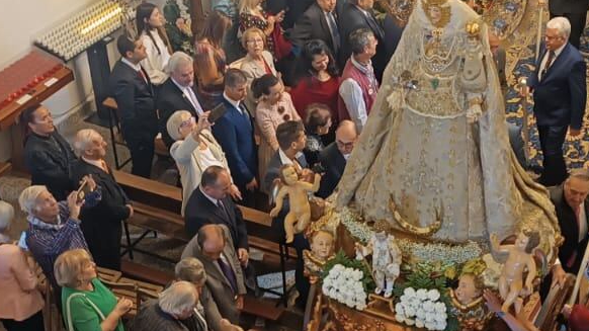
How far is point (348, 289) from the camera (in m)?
6.609
